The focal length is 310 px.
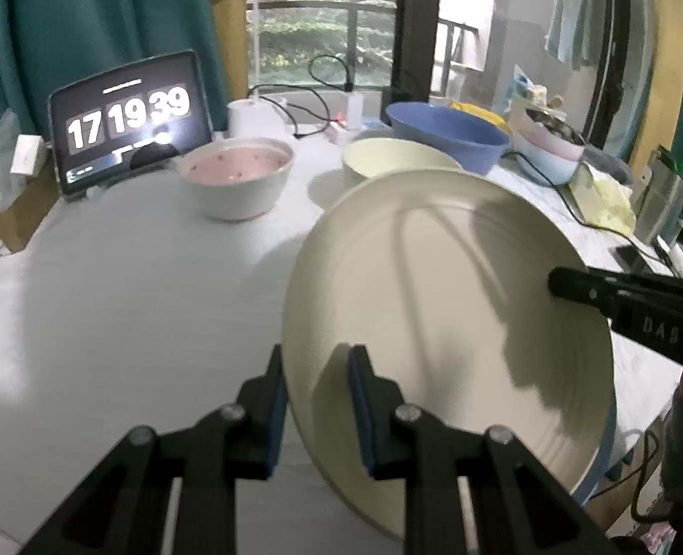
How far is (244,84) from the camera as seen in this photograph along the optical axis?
0.407 meters

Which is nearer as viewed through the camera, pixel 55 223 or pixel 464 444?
pixel 464 444

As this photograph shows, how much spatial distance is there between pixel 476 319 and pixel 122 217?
0.360 meters

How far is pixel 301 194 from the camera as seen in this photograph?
1.091ft

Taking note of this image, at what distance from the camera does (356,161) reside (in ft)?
0.965

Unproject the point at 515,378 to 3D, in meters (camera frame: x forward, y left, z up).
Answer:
(0.137, -0.093, -0.052)

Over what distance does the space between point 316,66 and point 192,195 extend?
481 mm

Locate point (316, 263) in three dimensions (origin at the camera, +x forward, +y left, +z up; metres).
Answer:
(0.129, 0.010, 0.006)

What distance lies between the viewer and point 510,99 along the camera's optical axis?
49.6 cm

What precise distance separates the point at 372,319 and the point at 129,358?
0.550 ft

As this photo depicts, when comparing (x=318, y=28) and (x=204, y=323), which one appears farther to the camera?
(x=318, y=28)

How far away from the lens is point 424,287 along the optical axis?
15.5 centimetres

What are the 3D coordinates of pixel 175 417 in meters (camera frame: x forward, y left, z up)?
(0.149, 0.097, -0.084)

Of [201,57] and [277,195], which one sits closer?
[277,195]

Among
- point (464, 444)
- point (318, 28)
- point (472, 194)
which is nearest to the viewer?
point (464, 444)

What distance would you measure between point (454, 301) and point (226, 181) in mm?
283

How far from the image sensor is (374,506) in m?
0.087

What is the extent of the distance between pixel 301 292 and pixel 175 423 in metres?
0.118

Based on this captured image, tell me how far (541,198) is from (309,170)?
13.67 inches

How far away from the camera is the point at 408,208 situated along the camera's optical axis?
16.9cm

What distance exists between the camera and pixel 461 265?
0.167 meters

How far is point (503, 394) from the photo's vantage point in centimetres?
13.2

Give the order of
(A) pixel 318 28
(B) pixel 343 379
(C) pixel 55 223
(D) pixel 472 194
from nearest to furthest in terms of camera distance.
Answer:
(B) pixel 343 379
(D) pixel 472 194
(C) pixel 55 223
(A) pixel 318 28
